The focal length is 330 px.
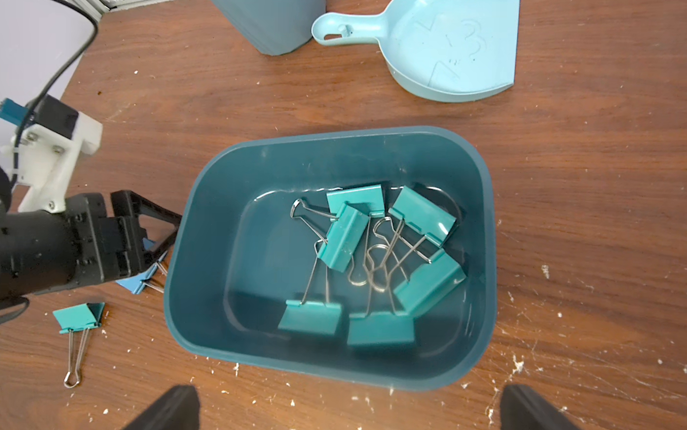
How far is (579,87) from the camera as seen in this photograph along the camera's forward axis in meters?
0.297

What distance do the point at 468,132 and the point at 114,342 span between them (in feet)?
1.359

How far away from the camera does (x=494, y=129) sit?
1.001 ft

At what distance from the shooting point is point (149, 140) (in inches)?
17.53

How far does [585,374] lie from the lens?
226 mm

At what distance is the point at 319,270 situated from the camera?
29.9cm

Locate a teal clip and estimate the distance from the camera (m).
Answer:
[78,316], 0.350 m

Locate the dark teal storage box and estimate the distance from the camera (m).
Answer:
(338, 140), 0.262 m

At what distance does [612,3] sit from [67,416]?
0.657 metres

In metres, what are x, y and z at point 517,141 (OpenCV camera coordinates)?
(0.152, -0.060, 0.295)

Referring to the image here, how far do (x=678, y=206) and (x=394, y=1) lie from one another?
30.2cm

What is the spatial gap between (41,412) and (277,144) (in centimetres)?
37.3

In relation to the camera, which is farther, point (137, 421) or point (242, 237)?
point (242, 237)

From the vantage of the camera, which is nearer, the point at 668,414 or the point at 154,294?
the point at 668,414

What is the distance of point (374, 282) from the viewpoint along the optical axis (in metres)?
0.280

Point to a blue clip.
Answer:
[136,281]

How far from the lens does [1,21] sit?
0.506 meters

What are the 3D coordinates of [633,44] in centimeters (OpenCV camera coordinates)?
(25.2, -13.9, 29.8)

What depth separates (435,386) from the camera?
0.186m

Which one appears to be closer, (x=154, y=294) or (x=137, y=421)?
(x=137, y=421)
